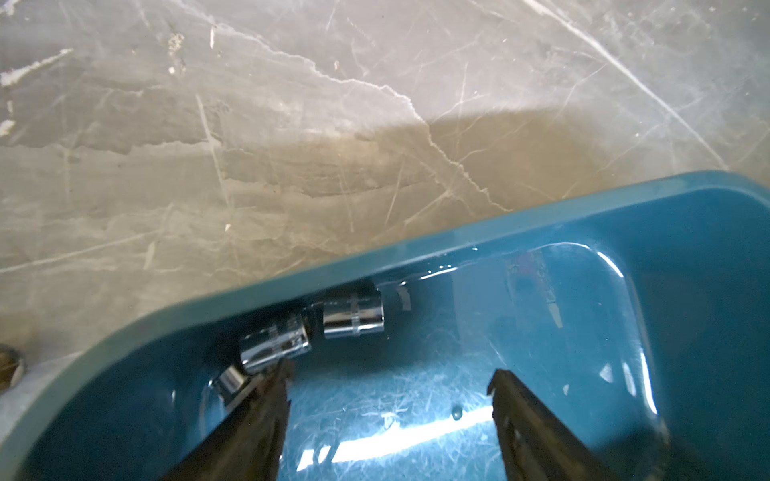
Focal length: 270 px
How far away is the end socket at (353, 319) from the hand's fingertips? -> 28 mm
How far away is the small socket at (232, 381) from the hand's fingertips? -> 60 mm
